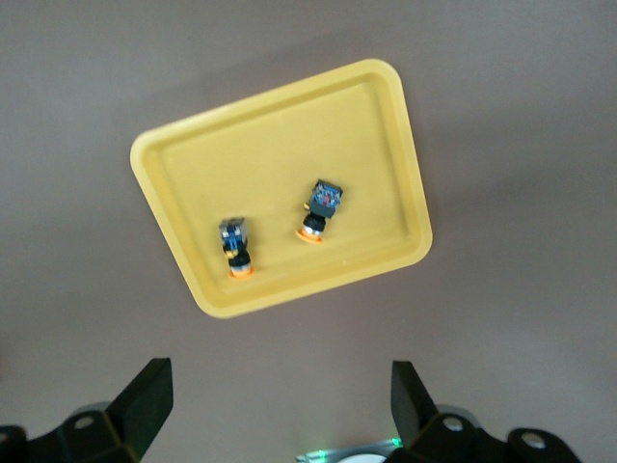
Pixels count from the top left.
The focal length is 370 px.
Tell me the distance from the viewpoint to pixel column 359, row 228. Use inches. 20.4
Tell me the distance from the viewpoint to pixel column 480, row 130. Use inches. 18.7
Tell me the distance from the viewpoint to pixel column 176, row 383. Use inches. 23.6
Tell me the distance from the viewpoint to pixel column 369, row 440. Use inches. 25.9
Tell me the distance from the viewpoint to pixel column 201, row 51. Use inches. 17.0
Tell me the distance from the viewpoint to pixel column 372, row 329. Use inches. 22.7
Please estimate how far pixel column 359, row 228 lies from pixel column 372, row 329. Use inches. 6.6
From the camera, how far is pixel column 391, row 288 in inches? 21.7
